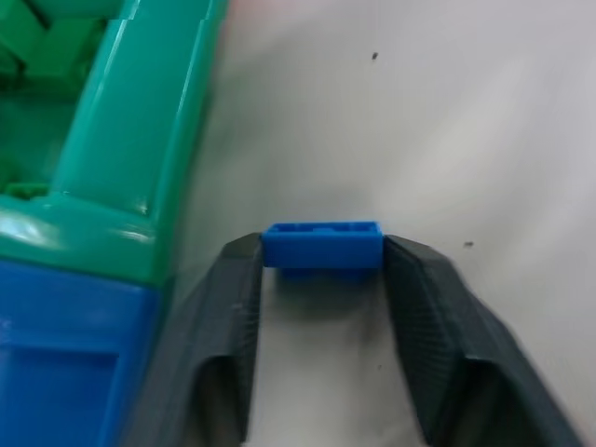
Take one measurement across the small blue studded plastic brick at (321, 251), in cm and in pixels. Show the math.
True size ~ 1.6 cm
Endpoints: (321, 221), (322, 276)
Apparent size = sqrt((322 - 321)**2 + (276 - 221)**2) = 55 px
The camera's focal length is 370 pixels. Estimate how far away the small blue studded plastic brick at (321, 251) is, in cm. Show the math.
Depth = focal length * true size / apparent size = 370 * 1.6 / 55 = 10.8 cm
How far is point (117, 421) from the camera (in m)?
0.077
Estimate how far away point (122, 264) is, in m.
0.084
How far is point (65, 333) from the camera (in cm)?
7.6
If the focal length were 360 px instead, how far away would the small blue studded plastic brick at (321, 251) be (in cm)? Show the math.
Depth = focal length * true size / apparent size = 360 * 1.6 / 55 = 10.5 cm
